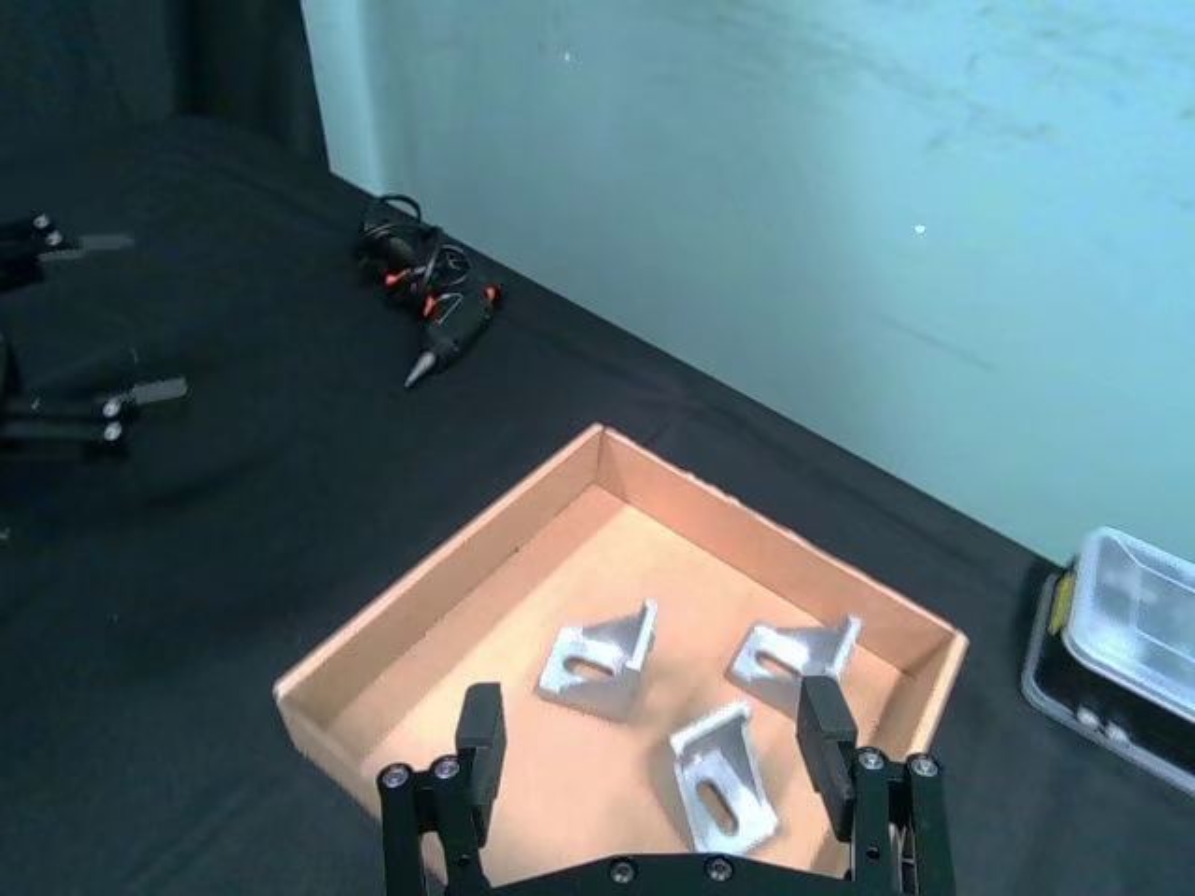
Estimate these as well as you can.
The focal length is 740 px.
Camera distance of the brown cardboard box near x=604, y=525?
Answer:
38.7 centimetres.
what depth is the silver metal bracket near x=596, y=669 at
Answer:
32.4 centimetres.
